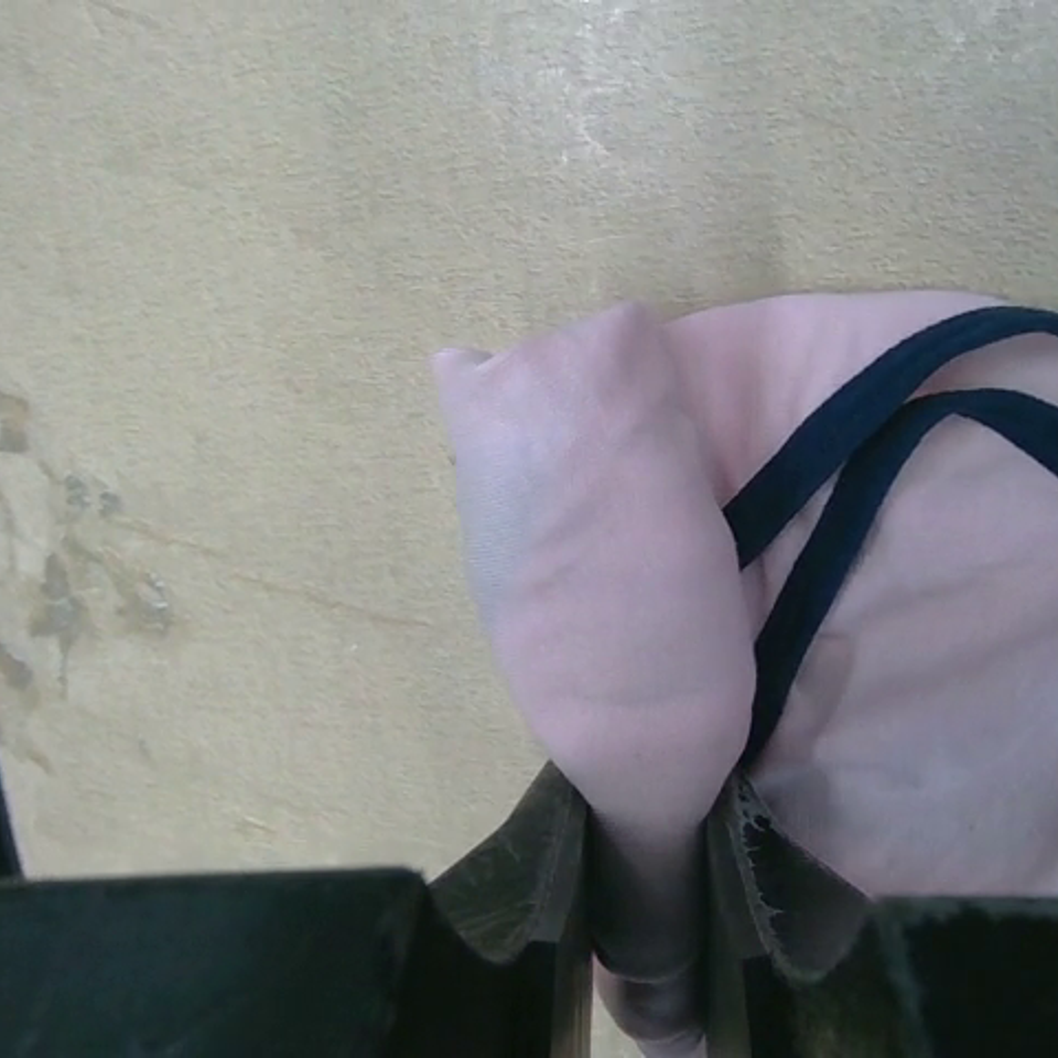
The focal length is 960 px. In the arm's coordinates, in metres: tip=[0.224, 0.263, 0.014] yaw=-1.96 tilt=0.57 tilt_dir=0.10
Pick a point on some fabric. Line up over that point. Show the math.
Fabric: pixel (860, 519)
Where the gripper would land: (672, 745)
Gap right in the picture: about 0.029 m
Gap up in the picture: about 0.042 m
Picture right, in the arm's axes = (cos(yaw), sin(yaw)) = (cos(-1.96), sin(-1.96)) = (-0.379, -0.925)
Picture up, in the arm's axes = (-sin(yaw), cos(yaw)) = (0.925, -0.379)
Move = gap right * picture right + gap up * picture up = 0.029 * (-0.379, -0.925) + 0.042 * (0.925, -0.379) = (0.028, -0.043) m
Goal = tip + move = (0.224, 0.263) + (0.028, -0.043) = (0.252, 0.220) m
Length of the move = sqrt(0.028^2 + (-0.043)^2) = 0.051 m
Lined up already (within 0.02 m)? 0.051 >= 0.02, so no
